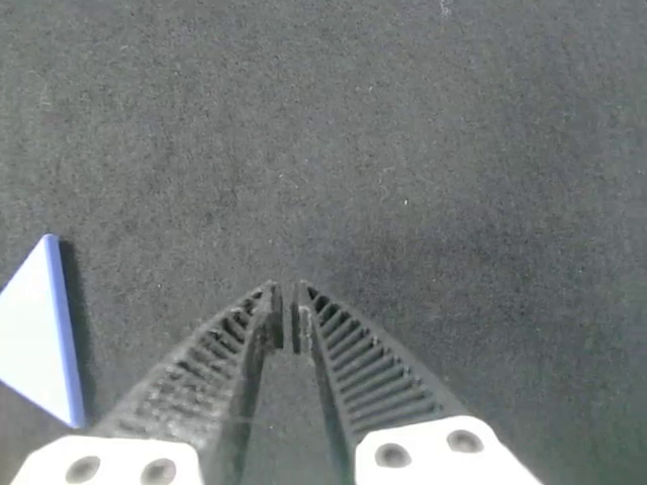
Question: Need depth of the spot at (409, 134) from the camera.
Answer: 17.6 cm

Question: Need depth of the spot at (435, 303) from the camera.
Answer: 16.6 cm

Question: Need depth of the spot at (387, 39) from the camera.
Answer: 18.3 cm

Question: Need depth of the spot at (146, 336) from the camera.
Answer: 16.0 cm

